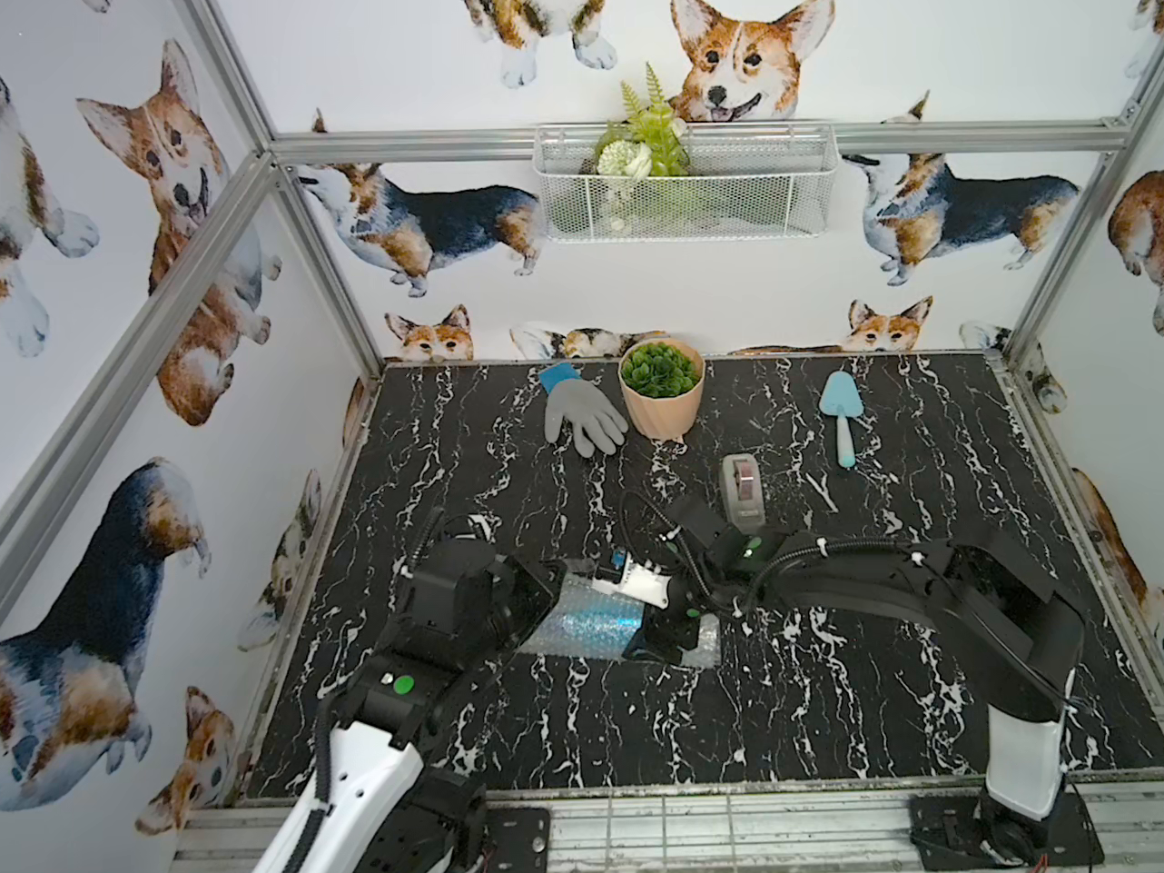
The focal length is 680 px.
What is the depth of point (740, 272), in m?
1.153
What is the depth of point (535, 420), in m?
1.155
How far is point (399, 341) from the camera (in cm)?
124.7
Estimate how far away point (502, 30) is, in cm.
86.1
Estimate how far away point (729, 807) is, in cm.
78.6
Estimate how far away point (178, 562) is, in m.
0.755
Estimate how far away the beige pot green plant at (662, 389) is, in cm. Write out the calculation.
Opposite edges: (621, 389), (702, 389)
True size ≈ 12.4 cm
Apparent size = 702 − 621 = 81 px
Depth = focal length × true size ÷ apparent size = 680 × 12.4 ÷ 81 = 104.1 cm
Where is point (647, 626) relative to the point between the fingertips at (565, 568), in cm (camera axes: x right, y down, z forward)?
9.6, 6.3, -1.3
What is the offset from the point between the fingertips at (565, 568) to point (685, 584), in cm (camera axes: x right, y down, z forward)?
13.9, 1.5, -1.5
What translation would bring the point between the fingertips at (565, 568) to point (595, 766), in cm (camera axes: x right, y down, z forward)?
3.2, 24.2, 2.5
